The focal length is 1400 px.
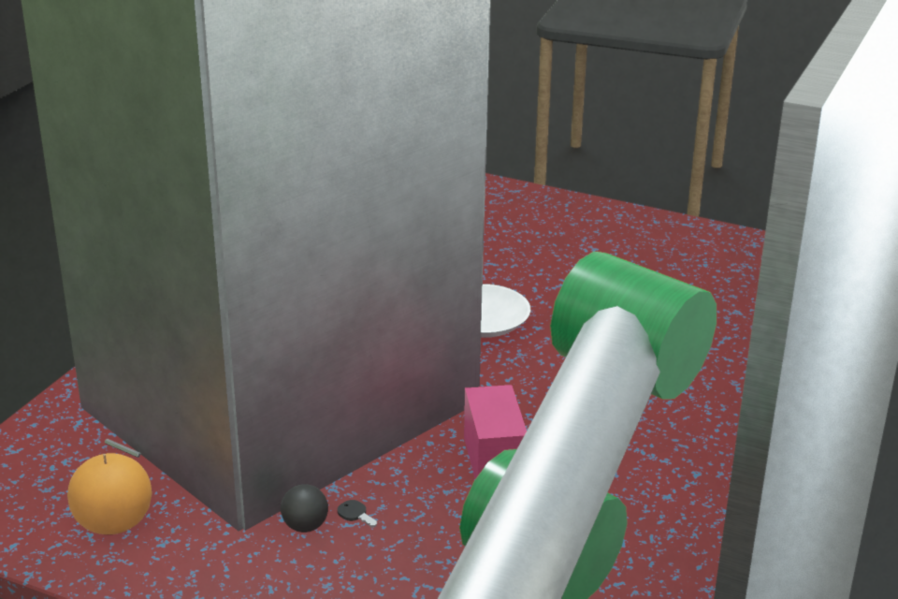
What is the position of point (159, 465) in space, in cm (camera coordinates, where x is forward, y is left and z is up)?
(138.1, 28.6, -16.4)

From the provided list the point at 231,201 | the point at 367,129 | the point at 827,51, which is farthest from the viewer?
the point at 367,129

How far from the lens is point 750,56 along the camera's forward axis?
172.28 inches

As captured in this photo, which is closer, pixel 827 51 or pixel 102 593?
pixel 827 51

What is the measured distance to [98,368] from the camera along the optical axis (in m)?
1.407

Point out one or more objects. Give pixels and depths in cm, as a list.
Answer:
- block [491, 424]: 135.2 cm
- key [354, 512]: 132.4 cm

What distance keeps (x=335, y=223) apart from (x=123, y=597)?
377 mm

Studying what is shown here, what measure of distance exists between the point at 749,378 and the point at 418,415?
2.132 feet

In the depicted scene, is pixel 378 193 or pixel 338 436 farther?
pixel 338 436

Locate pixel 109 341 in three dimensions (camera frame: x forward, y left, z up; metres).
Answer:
(1.365, 0.331, -0.041)

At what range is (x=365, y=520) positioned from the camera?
1.316 meters

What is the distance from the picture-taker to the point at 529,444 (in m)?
0.899

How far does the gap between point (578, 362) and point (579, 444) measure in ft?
0.284

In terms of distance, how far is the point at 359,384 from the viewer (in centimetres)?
134.2

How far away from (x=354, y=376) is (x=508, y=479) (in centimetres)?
47.6

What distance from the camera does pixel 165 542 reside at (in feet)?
4.230

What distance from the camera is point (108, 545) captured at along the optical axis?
128.5 cm

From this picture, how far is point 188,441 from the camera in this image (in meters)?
1.315
